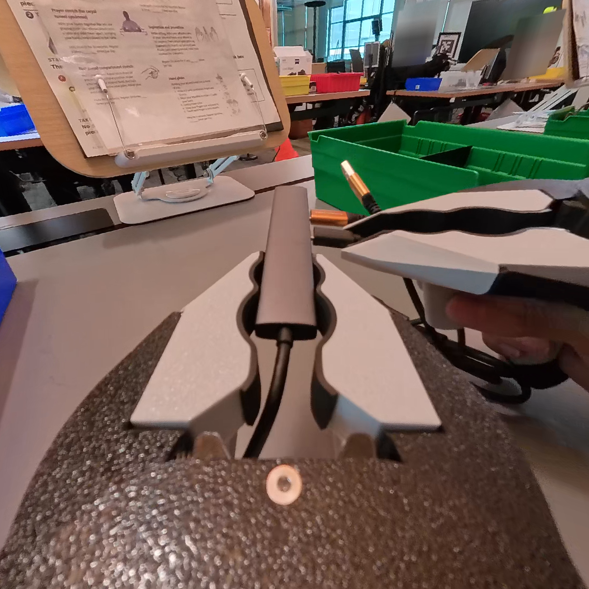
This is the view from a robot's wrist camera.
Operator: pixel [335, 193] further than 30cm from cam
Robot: yes
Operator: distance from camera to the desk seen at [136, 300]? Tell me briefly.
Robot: Approximately 28.6cm.
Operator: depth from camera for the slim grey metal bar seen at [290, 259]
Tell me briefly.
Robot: 12.2cm, roughly.
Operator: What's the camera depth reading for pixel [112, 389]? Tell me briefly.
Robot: Estimated at 7.0cm.
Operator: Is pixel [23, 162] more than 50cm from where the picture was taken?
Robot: yes
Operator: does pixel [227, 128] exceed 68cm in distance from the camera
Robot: no
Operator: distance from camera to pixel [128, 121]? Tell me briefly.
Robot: 33.7cm, roughly.
